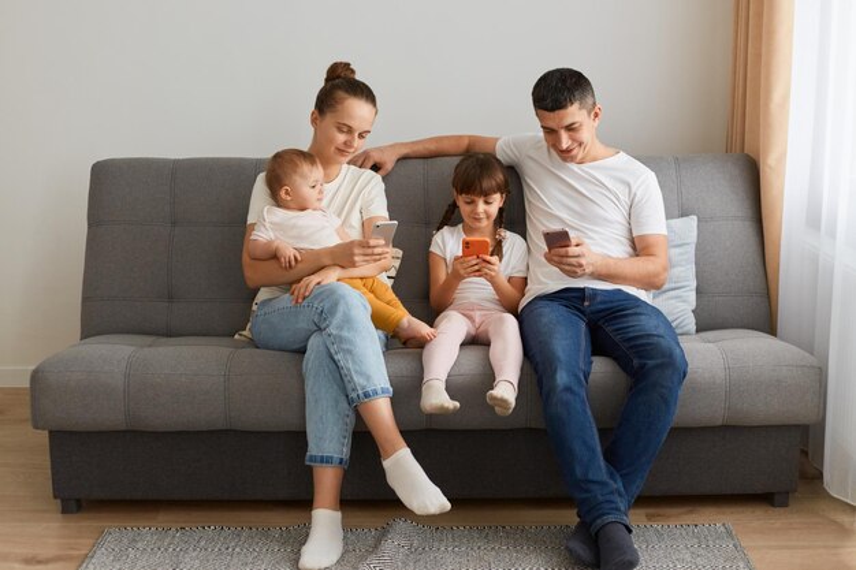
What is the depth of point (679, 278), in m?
2.979
